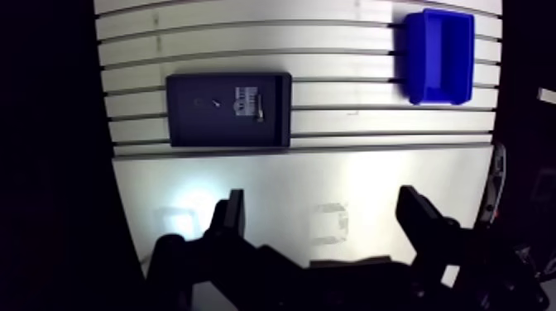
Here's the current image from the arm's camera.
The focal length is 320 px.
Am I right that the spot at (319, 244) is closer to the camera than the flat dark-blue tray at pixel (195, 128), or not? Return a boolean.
False
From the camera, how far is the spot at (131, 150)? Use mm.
578
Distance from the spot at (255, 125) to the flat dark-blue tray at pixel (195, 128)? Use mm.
106
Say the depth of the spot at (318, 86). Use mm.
535
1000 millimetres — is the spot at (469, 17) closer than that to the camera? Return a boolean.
True
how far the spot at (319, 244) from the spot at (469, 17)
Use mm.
528
